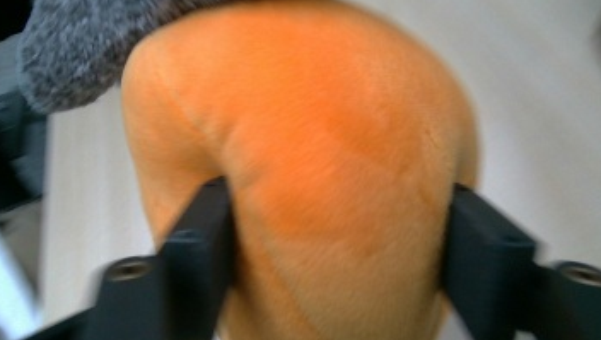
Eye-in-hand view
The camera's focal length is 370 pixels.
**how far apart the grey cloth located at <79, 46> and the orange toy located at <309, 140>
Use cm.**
About 10.2 cm.

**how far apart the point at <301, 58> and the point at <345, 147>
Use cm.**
About 3.3 cm.

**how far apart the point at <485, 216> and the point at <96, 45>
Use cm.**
About 12.9 cm.

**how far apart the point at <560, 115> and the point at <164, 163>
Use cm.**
About 22.3 cm.

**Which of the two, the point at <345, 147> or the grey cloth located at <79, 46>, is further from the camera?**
The grey cloth located at <79, 46>, I'd say.

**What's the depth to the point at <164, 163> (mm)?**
Estimated at 89 mm.

